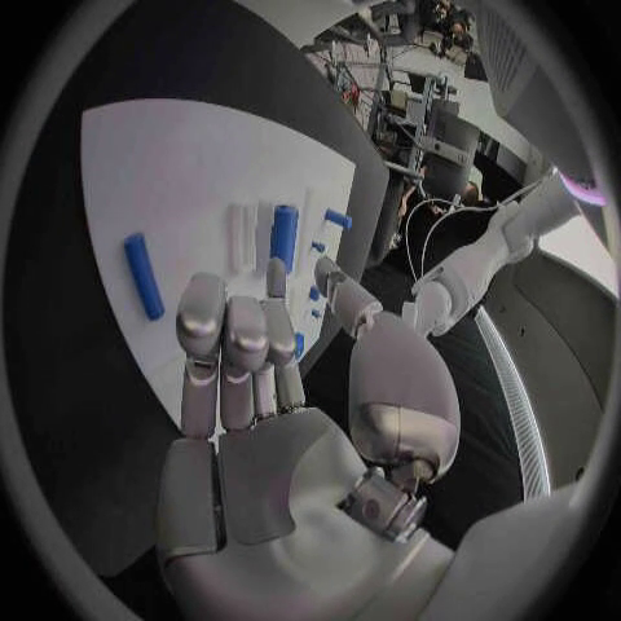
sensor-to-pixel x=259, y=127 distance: 0.12 meters
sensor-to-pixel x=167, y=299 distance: 0.12 meters
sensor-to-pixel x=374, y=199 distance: 0.51 meters
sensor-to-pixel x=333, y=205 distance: 0.29 meters
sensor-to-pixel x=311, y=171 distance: 0.20 meters
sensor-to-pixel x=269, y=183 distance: 0.16 meters
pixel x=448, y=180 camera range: 0.81 meters
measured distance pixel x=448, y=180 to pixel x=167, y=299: 1.45 meters
